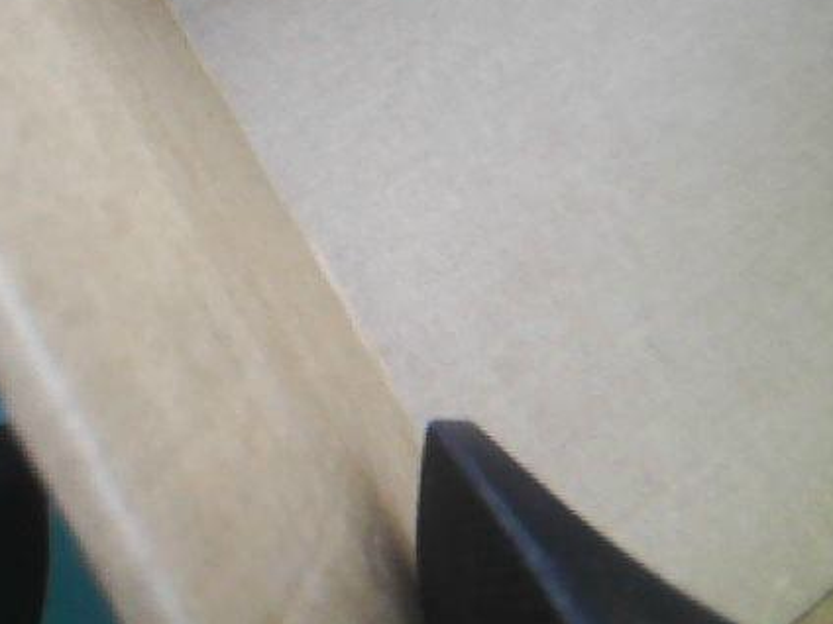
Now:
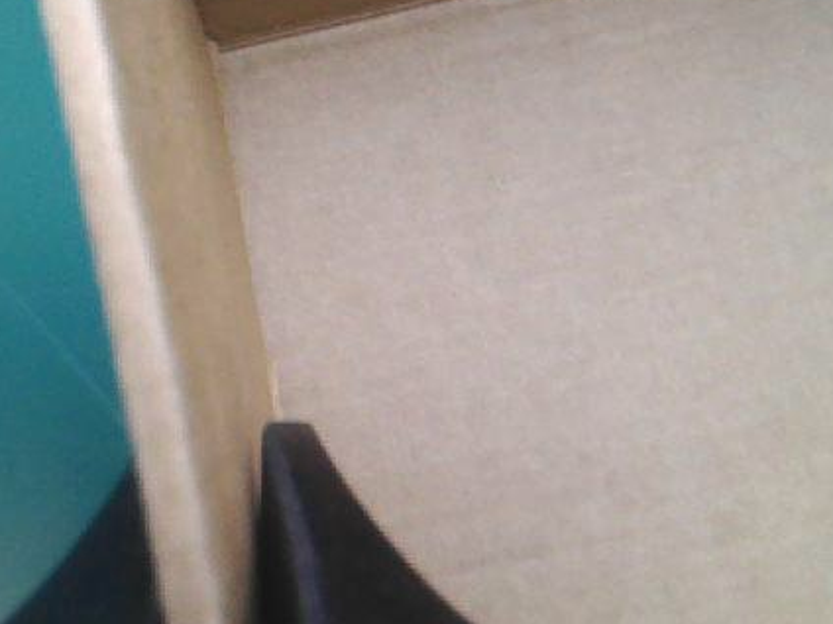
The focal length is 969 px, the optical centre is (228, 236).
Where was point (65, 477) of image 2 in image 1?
out of view
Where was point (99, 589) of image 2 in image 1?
on the gripper
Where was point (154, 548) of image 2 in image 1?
on the gripper
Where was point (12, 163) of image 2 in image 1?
out of view
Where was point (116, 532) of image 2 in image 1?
on the gripper
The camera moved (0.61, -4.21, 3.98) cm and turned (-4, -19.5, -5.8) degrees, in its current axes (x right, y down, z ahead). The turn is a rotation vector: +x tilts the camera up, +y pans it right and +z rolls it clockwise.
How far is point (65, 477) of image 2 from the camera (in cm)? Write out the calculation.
In image 1: out of view, so can't triangulate
Depth by eye ≈ 29.3 cm
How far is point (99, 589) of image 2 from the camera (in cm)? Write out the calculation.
In image 1: it moves with the camera, so can't triangulate
Depth by eye ≈ 8.0 cm
